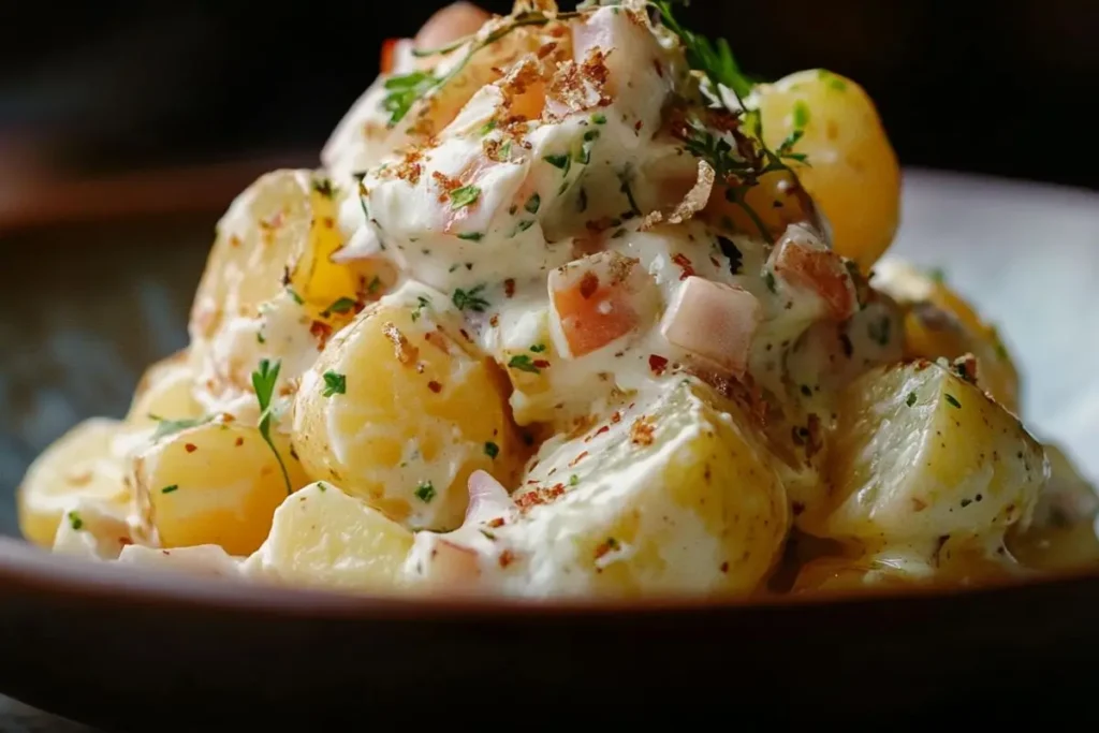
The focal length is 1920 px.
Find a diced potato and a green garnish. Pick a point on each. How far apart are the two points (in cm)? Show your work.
Diced potato: at (647, 506), depth ≈ 21.8 cm
Green garnish: at (265, 409), depth ≈ 25.6 cm
Gap across the image ≈ 5.0 cm
Depth gap = 25.6 − 21.8 = 3.8 cm
Distance = √(gap across the image² + depth gap²) = √(5.0² + 3.8²) = 6.3 cm
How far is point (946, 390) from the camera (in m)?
0.24
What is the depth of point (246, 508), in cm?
24.8
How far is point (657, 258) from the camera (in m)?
0.24
